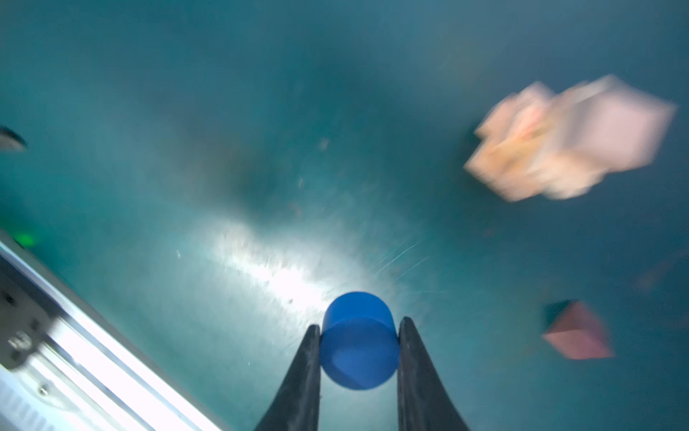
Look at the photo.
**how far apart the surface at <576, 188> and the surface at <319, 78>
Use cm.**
21.1 centimetres

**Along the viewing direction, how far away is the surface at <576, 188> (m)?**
About 0.150 metres.

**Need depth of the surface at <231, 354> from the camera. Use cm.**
The camera is 23.3 centimetres from the surface at <231, 354>.

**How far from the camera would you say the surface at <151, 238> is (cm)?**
The camera is 24.0 centimetres from the surface at <151, 238>.

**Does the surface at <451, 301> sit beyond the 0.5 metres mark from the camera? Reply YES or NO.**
NO

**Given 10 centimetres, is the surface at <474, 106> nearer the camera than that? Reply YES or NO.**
NO

